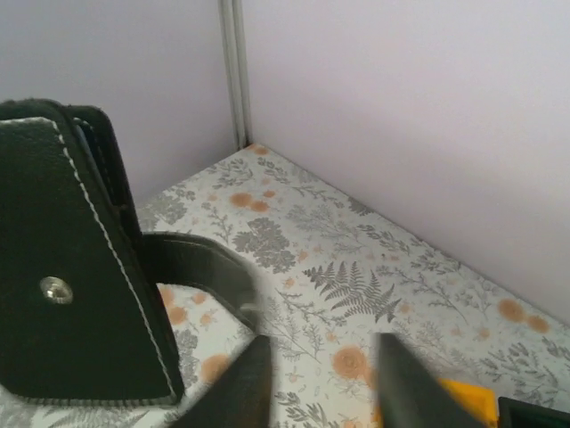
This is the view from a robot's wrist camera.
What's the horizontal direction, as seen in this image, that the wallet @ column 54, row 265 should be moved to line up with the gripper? right
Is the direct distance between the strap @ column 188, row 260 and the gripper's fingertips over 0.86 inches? yes
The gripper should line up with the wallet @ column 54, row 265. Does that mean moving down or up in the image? up
